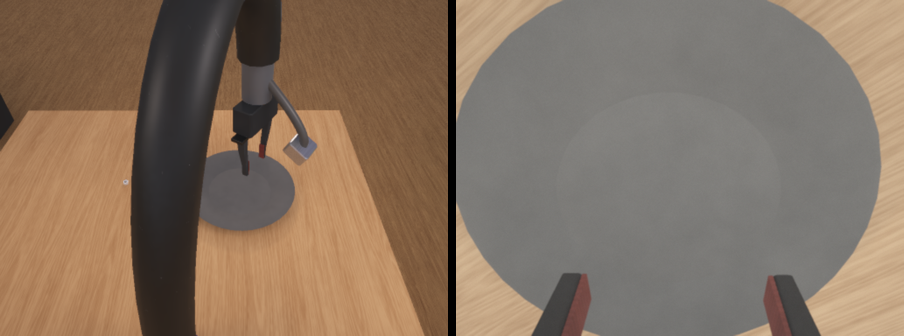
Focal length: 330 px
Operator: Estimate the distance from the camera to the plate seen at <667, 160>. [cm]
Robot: Approximately 17.0 centimetres.
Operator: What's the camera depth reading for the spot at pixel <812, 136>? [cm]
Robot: Approximately 15.8 centimetres.
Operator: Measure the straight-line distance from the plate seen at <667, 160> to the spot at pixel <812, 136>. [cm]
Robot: Approximately 7.2 centimetres.
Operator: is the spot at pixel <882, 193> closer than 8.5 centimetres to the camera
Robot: No.
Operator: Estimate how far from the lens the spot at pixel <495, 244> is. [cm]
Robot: Approximately 18.0 centimetres.
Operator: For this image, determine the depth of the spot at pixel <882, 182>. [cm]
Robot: Approximately 18.3 centimetres.
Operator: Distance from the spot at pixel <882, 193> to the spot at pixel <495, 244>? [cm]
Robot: Approximately 21.9 centimetres.
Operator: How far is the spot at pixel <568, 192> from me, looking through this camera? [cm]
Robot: Approximately 17.8 centimetres.
